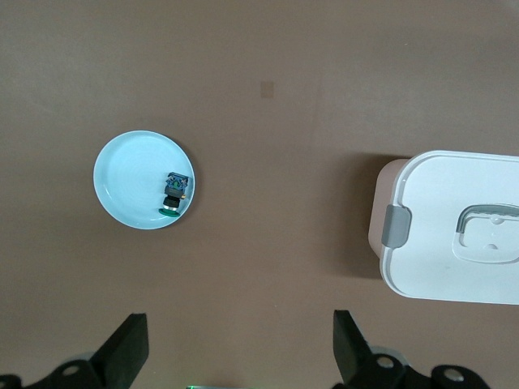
I need to point straight at the component at (173, 192). How much left/right, how much up/down? 152 mm to the left / 36 mm up
Please estimate the fingertips' distance from the grey clip at (396, 227). 380 mm
How much further along its pointing direction must the tool tip go to reach the level of the component at (173, 192)? 417 mm
